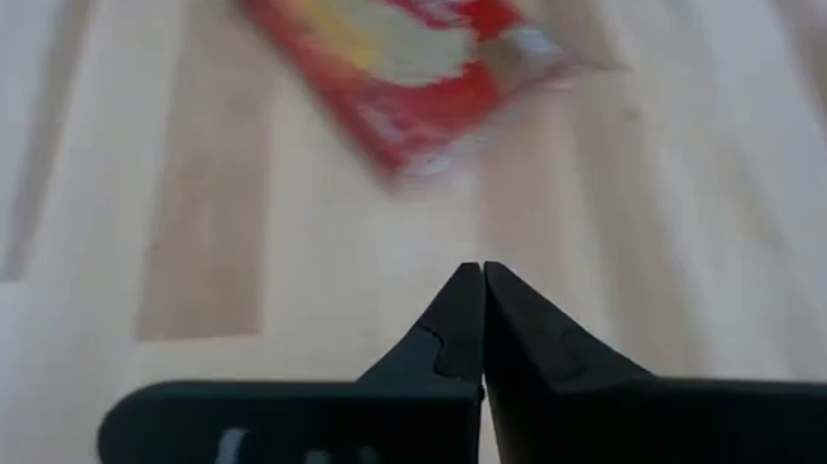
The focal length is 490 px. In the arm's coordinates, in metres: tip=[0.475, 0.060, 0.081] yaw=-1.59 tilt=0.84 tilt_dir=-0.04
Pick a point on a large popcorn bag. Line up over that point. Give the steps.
Large popcorn bag: at (421, 57)
Spot straight below the gripper: (451, 350)
Error right in the image ≈ -0.013 m
Error up in the image ≈ 0.127 m
Image right, in the arm's axes = (cos(yaw), sin(yaw)) = (cos(-1.59), sin(-1.59)) = (-0.019, -1.000)
Image up, in the arm's axes = (-sin(yaw), cos(yaw)) = (1.000, -0.019)
Move = error right × image right + error up × image up = -0.013 × (-0.019, -1.000) + 0.127 × (1.000, -0.019) = (0.127, 0.011) m
Goal = tip + move = (0.475, 0.060) + (0.127, 0.011) = (0.602, 0.071) m
Distance to move = √(0.127² + 0.011²) = 0.127 m
Lined up to begin with (within 0.02 m)? 0.127 ≥ 0.02, so no
